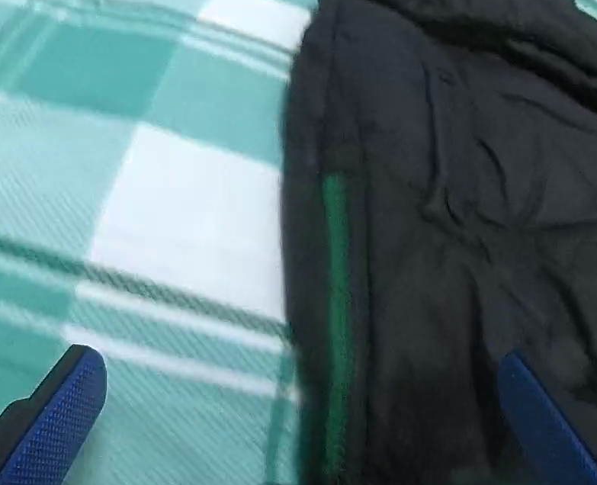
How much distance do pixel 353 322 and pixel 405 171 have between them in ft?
0.210

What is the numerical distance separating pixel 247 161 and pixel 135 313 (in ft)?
0.260

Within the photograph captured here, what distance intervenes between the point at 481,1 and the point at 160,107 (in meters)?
0.302

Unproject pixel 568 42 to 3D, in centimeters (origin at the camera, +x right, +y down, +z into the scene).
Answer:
(25.0, -18.1, 35.3)

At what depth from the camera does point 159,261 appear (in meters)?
0.154

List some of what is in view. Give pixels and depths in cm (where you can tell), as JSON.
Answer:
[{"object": "green zipper strip", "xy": [338, 290], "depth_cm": 14.9}, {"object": "large black puffer jacket", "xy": [518, 200]}]

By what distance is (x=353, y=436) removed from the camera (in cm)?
13.1

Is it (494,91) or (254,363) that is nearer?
(254,363)

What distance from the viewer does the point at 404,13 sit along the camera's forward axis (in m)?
0.300

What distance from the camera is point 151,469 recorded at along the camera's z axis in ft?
0.393

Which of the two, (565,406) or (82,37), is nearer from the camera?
(565,406)

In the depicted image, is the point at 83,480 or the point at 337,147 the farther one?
the point at 337,147

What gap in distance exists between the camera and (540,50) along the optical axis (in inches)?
13.60

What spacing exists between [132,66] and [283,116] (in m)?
0.076

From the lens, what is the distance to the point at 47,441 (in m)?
0.076

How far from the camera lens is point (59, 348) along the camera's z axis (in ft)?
0.413

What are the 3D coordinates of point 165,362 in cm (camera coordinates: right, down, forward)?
(-4.1, 3.7, 13.7)

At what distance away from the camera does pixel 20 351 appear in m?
0.120
